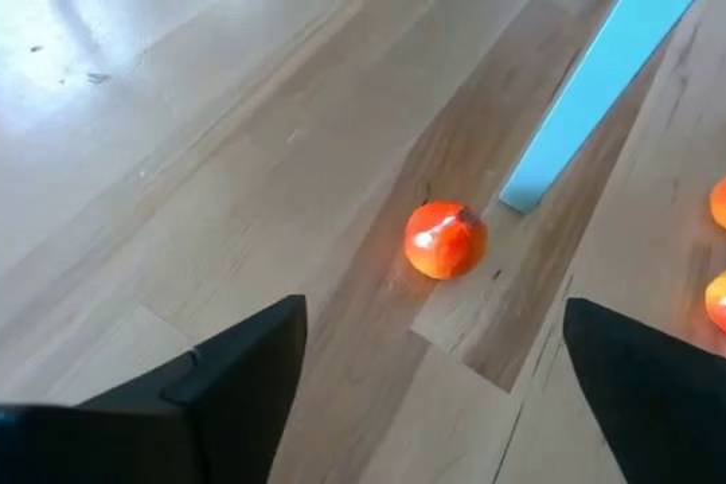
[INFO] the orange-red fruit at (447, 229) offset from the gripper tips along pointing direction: 53 mm.
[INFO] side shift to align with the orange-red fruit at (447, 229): Right: 9 mm.
